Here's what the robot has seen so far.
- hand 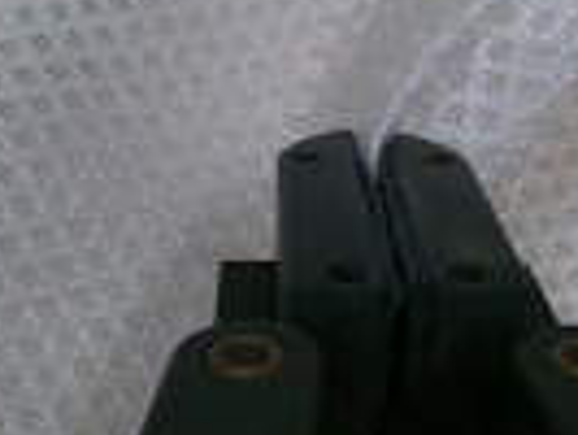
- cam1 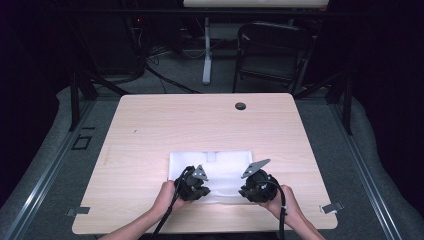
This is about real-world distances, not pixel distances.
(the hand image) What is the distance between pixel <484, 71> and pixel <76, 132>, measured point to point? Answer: 4.8 cm
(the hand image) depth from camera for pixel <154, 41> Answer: 11.6 cm
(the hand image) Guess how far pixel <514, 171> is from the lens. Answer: 10.4 cm
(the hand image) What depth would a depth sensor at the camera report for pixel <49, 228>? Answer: 10.8 cm
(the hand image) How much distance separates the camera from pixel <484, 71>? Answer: 10.4 cm
